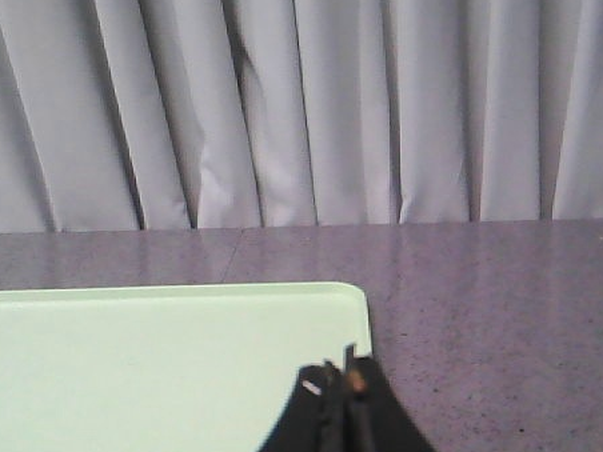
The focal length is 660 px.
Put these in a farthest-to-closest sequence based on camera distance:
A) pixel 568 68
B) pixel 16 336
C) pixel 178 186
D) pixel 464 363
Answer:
pixel 178 186
pixel 568 68
pixel 16 336
pixel 464 363

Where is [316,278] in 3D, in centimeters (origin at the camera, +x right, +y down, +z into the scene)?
(1.6, 5.3, 67.0)

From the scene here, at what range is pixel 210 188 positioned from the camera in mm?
824

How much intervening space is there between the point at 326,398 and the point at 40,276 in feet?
2.211

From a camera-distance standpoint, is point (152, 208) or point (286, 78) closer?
point (286, 78)

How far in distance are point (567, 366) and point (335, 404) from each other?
0.449m

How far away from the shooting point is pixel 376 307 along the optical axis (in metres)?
0.599

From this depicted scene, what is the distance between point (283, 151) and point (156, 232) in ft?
0.614

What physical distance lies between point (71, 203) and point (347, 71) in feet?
1.240

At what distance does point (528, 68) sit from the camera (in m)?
0.733

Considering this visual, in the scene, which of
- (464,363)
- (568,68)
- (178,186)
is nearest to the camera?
(464,363)

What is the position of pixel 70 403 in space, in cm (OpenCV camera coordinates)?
(-16.3, 12.5, 47.3)

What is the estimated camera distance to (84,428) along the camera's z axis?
1.462 ft

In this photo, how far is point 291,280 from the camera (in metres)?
0.666

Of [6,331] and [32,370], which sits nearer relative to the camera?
[32,370]

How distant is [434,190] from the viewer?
79.4 centimetres

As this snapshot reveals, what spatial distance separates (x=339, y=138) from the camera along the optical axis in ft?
2.589

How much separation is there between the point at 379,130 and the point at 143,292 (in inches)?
13.02

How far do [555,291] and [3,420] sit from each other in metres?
0.473

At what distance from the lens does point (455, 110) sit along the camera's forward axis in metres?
0.757

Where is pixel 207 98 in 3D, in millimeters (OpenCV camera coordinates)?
(-110, -151, 782)

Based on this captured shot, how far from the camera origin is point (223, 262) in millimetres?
723

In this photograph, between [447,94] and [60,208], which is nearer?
[447,94]
